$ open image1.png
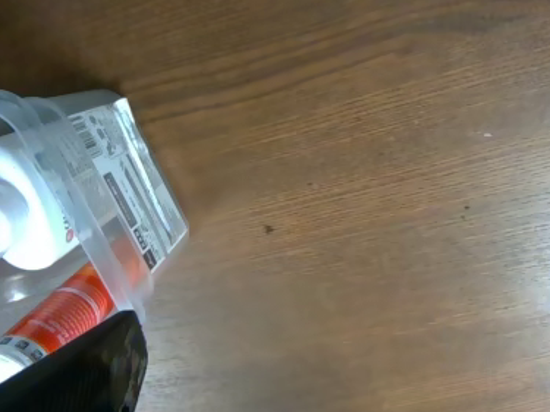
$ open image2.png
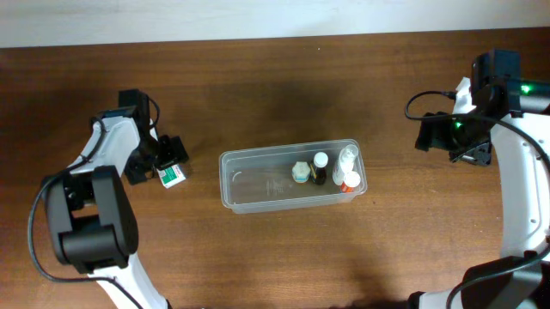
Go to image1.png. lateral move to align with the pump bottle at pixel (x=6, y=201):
14 cm to the left
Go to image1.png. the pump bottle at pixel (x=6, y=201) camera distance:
20 cm
